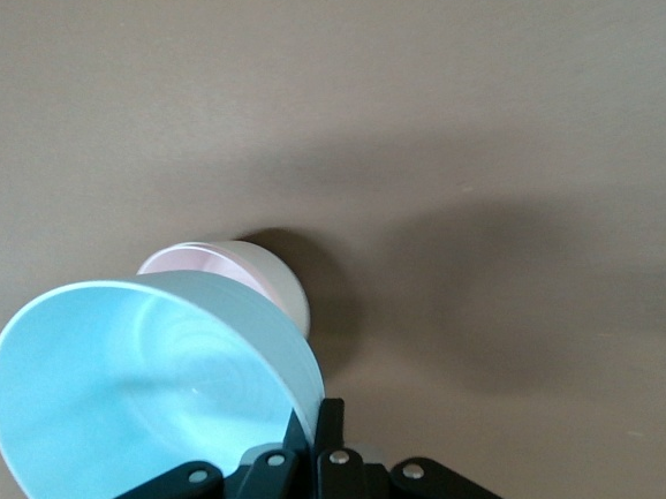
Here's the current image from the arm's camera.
Q1. At which pixel can you see the blue bowl, and how far away, in millimeters?
A1. (138, 410), 188 mm

